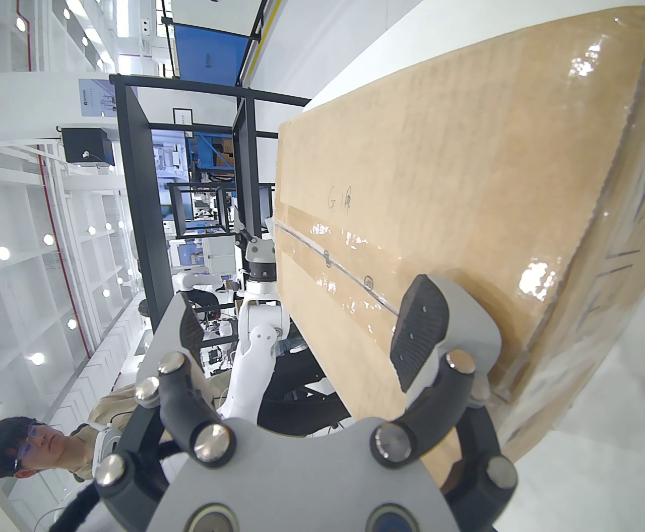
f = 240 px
<question>In this photo, does the point at <67, 146> lie less than 400 centimetres from the point the shot was taken from? Reply YES or NO.</question>
<answer>YES</answer>
<question>What's the range from the camera to the point at <362, 394>? In centimetres, please. Roughly is fine. Leave out the unit.</question>
<answer>18</answer>
<question>For this image, determine the depth of the point at <282, 170>. In centimetres, please. Roughly is fine. Leave out the unit.</question>
<answer>29</answer>
